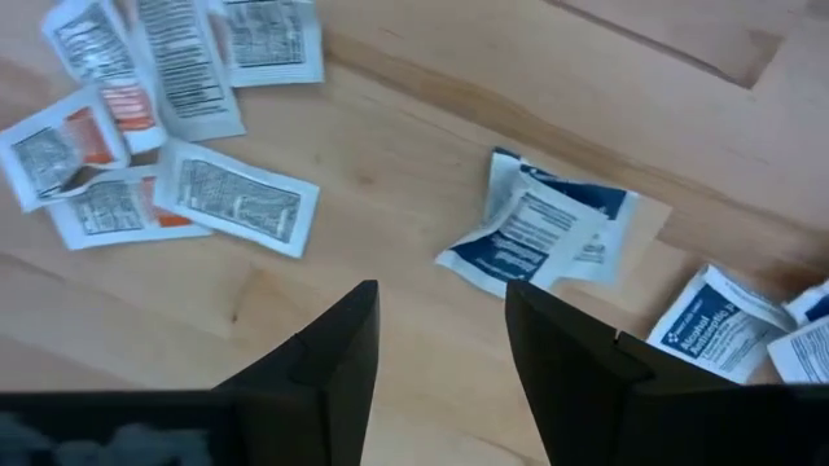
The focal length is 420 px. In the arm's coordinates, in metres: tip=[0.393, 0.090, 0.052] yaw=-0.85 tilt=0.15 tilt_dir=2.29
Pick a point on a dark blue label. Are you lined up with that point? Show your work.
Dark blue label: pixel (505, 259)
Where the gripper would land: (462, 228)
Offset right in the picture ≈ 0.018 m
Offset up in the picture ≈ -0.012 m
Picture right, in the arm's axes = (cos(yaw), sin(yaw)) = (cos(-0.85), sin(-0.85)) = (0.660, -0.751)
Picture up, in the arm's axes = (-sin(yaw), cos(yaw)) = (0.751, 0.660)
Move = offset right × picture right + offset up × picture up = 0.018 × (0.660, -0.751) + (-0.012) × (0.751, 0.660) = (0.003, -0.021) m
New position = tip + move = (0.393, 0.090) + (0.003, -0.021) = (0.396, 0.069) m
Distance to move = √(0.003² + (-0.021)²) = 0.021 m
Lined up (within 0.02 m)? 0.021 ≥ 0.02, so no
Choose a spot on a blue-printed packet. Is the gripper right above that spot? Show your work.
Blue-printed packet: pixel (720, 324)
Where the gripper would land: (462, 228)
Offset right in the picture ≈ 0.104 m
Offset up in the picture ≈ -0.037 m
Picture right, in the arm's axes = (cos(yaw), sin(yaw)) = (cos(-0.85), sin(-0.85)) = (0.660, -0.751)
Picture up, in the arm's axes = (-sin(yaw), cos(yaw)) = (0.751, 0.660)
Move = offset right × picture right + offset up × picture up = 0.104 × (0.660, -0.751) + (-0.037) × (0.751, 0.660) = (0.041, -0.103) m
New position = tip + move = (0.393, 0.090) + (0.041, -0.103) = (0.434, -0.013) m
Distance to move = √(0.041² + (-0.103)²) = 0.111 m
Lined up (within 0.02 m)? 0.111 ≥ 0.02, so no
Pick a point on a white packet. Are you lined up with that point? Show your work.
White packet: pixel (246, 201)
Where the gripper would land: (462, 228)
Offset right in the picture ≈ -0.085 m
Offset up in the picture ≈ 0.009 m
Picture right, in the arm's axes = (cos(yaw), sin(yaw)) = (cos(-0.85), sin(-0.85)) = (0.660, -0.751)
Picture up, in the arm's axes = (-sin(yaw), cos(yaw)) = (0.751, 0.660)
Move = offset right × picture right + offset up × picture up = -0.085 × (0.660, -0.751) + 0.009 × (0.751, 0.660) = (-0.049, 0.070) m
New position = tip + move = (0.393, 0.090) + (-0.049, 0.070) = (0.344, 0.160) m
Distance to move = √((-0.049)² + 0.070²) = 0.085 m
Lined up (within 0.02 m)? 0.085 ≥ 0.02, so no
